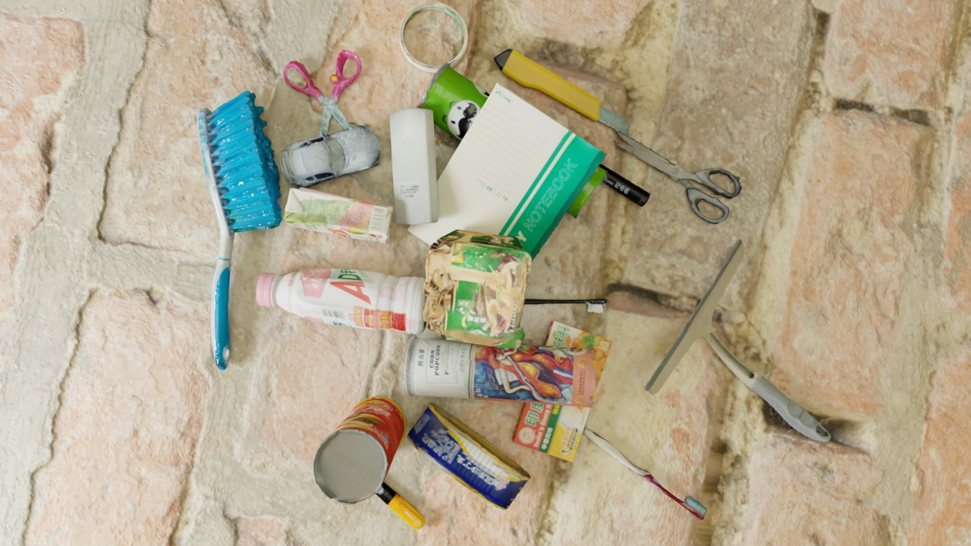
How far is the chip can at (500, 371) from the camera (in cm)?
80.6
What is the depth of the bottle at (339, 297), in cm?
81.9
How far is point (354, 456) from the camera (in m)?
0.70
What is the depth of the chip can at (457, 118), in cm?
84.1
